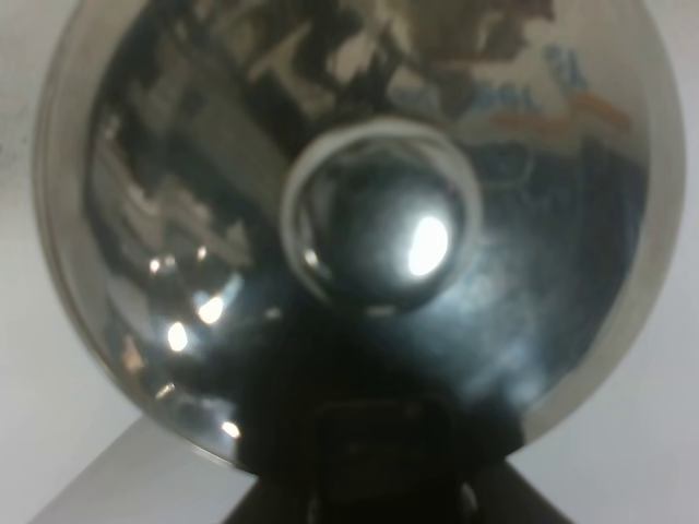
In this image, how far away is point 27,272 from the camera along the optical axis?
0.825ft

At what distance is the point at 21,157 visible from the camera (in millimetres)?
209

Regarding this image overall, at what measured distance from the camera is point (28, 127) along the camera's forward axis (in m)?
0.202

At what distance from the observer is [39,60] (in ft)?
0.611
